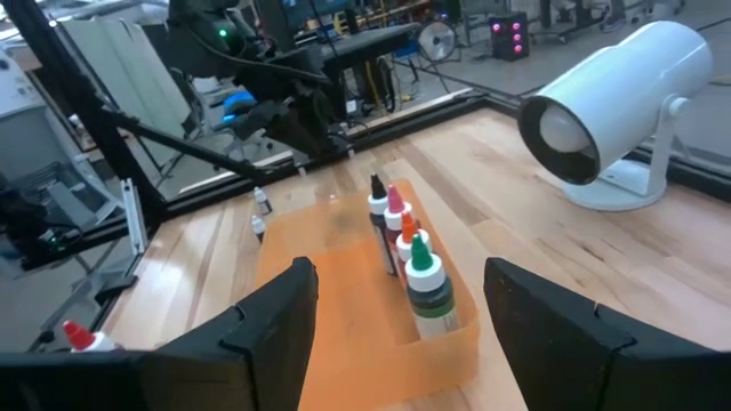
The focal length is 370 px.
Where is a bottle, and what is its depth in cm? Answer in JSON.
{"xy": [430, 291], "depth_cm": 26.5}
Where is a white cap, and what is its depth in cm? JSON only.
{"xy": [392, 226], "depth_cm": 34.1}
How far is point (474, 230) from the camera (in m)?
0.447
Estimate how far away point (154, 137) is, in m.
0.688
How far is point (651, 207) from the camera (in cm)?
39.2
